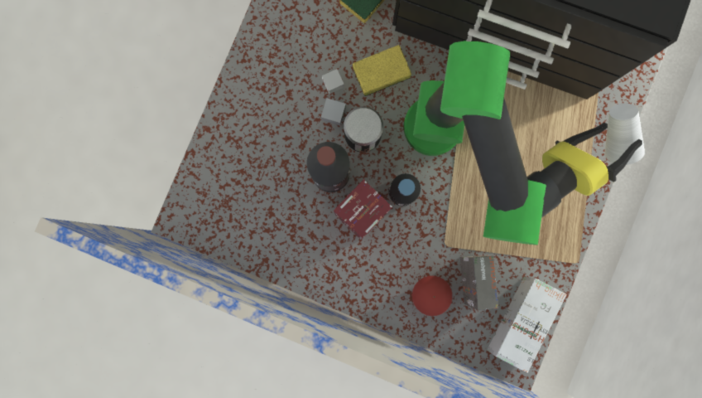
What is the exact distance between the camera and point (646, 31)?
1253mm

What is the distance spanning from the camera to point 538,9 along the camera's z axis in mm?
1268

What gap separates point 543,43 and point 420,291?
505mm

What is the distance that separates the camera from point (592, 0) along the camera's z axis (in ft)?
4.034

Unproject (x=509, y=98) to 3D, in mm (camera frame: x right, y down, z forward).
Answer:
(316, -201, 1660)

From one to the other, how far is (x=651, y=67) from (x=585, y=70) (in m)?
0.271

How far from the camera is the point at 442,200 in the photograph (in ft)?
5.408

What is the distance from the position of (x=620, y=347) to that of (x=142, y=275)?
1.497 m

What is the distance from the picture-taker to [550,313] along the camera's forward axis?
1.531m

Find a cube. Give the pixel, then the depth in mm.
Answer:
[333,81], 1631 mm

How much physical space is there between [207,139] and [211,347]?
3.263ft

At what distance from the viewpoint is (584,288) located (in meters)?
2.480

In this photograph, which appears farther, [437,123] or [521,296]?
[521,296]

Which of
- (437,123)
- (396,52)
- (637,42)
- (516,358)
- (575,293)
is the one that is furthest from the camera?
(575,293)

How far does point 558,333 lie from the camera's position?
8.109 ft

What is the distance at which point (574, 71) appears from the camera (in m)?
1.503

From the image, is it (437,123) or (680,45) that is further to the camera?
(680,45)

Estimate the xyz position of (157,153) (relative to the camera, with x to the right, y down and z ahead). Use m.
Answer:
(-0.583, -0.136, 2.509)
